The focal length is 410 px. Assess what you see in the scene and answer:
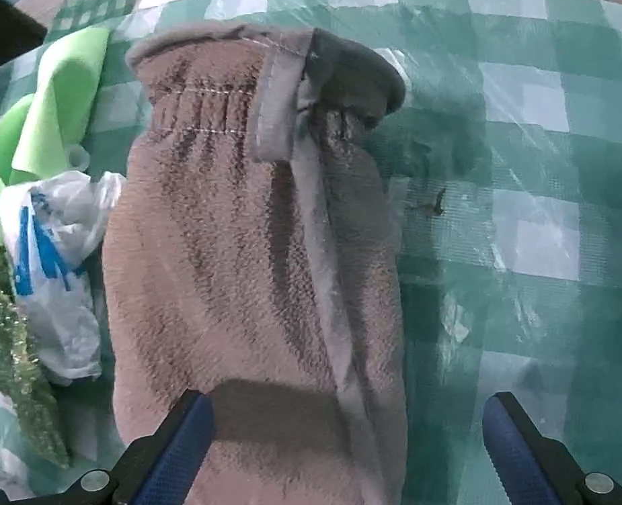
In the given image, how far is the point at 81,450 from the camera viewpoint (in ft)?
0.59

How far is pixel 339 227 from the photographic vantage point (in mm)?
114

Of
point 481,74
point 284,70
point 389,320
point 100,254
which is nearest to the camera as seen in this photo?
point 284,70

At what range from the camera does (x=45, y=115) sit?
0.16 meters

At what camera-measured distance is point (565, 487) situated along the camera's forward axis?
61mm

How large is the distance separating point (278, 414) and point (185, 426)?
1.22 inches

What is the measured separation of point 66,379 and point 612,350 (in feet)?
0.73

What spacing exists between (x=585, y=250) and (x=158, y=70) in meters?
0.15

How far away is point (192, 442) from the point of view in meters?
0.10

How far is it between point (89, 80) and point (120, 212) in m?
0.12

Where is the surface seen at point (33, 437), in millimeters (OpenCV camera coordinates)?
(-156, 96, 174)

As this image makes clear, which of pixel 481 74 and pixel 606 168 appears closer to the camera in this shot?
pixel 606 168

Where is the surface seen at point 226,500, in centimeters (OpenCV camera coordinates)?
(-3.1, 8.3, 12.0)

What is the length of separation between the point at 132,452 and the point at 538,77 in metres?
0.19

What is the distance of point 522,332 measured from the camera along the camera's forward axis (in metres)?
0.13

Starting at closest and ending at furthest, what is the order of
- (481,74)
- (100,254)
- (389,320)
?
(389,320) < (481,74) < (100,254)

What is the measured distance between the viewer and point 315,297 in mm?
111

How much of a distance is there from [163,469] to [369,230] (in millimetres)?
82

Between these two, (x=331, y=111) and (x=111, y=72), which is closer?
(x=331, y=111)

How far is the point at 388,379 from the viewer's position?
0.377 feet

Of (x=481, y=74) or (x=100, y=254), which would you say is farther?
(x=100, y=254)

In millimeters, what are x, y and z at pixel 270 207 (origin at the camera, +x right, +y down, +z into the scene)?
(-11, -12, 108)

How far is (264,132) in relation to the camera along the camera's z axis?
3.93 inches
